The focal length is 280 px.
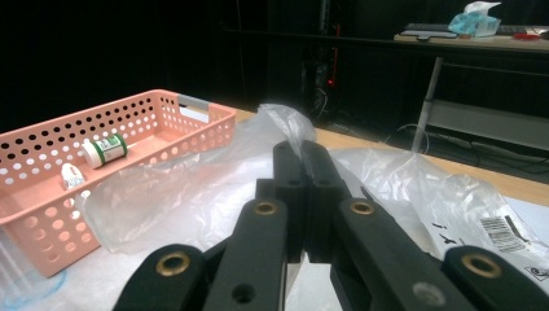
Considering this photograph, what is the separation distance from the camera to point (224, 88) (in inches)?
60.69

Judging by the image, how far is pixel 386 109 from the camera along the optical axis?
1.82 m

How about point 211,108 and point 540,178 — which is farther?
point 540,178

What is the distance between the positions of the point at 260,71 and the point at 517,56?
39.53 inches

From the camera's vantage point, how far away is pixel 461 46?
862 mm

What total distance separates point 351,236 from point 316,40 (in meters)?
1.12

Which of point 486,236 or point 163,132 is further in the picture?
point 163,132

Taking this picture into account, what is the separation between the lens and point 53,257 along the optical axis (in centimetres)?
26.6

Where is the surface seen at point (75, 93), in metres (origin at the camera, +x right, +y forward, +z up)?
(-0.721, 1.016, 0.223)

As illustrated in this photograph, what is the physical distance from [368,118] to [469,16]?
3.086ft

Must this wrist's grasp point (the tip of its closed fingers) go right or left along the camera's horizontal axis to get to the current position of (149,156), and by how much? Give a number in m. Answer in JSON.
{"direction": "left", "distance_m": 0.148}

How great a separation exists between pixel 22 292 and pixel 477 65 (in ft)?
5.74

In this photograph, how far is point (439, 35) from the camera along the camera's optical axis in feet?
3.46

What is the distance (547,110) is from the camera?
1289 mm

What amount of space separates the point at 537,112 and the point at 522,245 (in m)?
1.48

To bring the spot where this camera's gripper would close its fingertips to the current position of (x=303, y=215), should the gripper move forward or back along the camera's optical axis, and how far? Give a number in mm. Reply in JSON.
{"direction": "back", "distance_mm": 30}

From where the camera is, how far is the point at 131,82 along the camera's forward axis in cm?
120.0

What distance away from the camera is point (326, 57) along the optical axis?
2.05 metres

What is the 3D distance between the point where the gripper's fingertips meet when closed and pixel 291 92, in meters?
1.62

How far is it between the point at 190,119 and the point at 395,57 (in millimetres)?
1571

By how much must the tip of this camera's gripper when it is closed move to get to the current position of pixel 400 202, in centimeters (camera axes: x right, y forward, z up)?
(14.2, 22.2, -5.0)

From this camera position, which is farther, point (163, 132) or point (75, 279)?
point (163, 132)

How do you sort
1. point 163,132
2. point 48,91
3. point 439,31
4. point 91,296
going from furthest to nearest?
point 439,31 → point 48,91 → point 163,132 → point 91,296

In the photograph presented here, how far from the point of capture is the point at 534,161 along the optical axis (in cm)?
146.0

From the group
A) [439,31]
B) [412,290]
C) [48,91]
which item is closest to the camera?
[412,290]

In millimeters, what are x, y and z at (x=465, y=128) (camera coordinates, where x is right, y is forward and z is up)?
(1028, 1501, 141)

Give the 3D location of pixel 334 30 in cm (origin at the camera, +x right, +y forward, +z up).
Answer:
(40.3, 186.2, 82.8)
